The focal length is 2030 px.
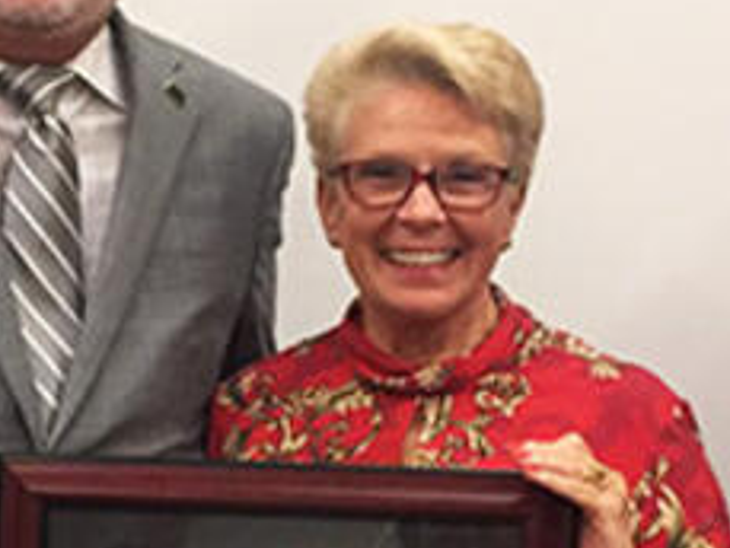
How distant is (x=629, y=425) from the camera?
1659 mm

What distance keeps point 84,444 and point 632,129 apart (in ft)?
3.04

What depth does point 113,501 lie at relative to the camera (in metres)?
1.43

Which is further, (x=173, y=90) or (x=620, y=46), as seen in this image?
(x=620, y=46)

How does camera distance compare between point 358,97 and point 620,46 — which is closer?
point 358,97

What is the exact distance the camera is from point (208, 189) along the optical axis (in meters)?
1.77

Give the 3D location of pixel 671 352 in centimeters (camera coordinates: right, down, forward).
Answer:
(35, 9, 239)

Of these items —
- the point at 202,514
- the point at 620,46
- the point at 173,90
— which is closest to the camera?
the point at 202,514

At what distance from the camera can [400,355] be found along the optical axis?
171cm

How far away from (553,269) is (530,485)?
3.11 ft

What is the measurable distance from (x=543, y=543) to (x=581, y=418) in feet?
0.77

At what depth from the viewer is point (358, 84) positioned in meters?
1.68

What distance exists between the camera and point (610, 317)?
7.80 ft

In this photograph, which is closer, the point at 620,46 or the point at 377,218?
the point at 377,218

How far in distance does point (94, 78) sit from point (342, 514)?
51cm

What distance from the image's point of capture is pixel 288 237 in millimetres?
2364

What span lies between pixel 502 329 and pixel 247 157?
0.95ft

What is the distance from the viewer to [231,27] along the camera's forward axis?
233 cm

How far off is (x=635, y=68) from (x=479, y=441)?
813mm

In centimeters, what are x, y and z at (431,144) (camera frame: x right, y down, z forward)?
(5, -10, 166)

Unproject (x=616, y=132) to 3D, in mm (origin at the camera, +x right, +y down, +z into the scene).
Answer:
(284, -161, 2346)

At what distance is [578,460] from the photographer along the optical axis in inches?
56.9

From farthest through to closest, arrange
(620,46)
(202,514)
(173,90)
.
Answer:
1. (620,46)
2. (173,90)
3. (202,514)
